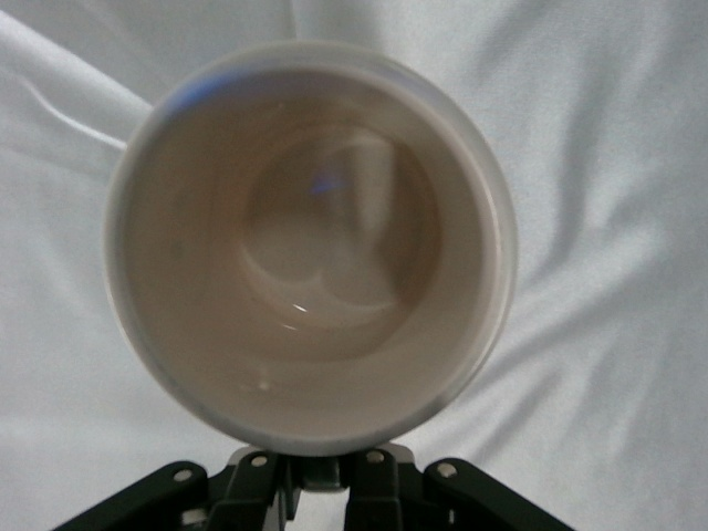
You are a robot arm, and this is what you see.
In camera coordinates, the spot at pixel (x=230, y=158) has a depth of 14.8 centimetres.
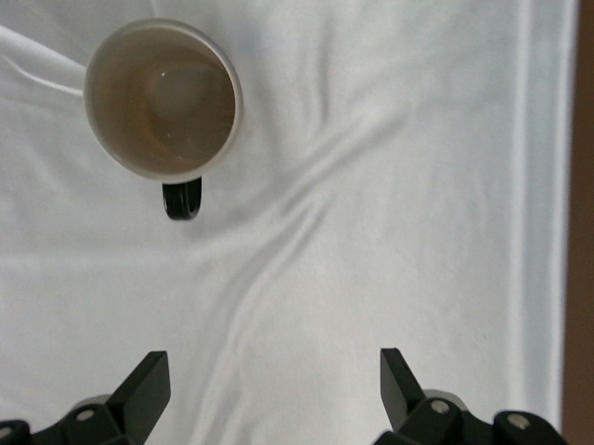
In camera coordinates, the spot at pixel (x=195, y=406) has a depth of 34.7 centimetres.
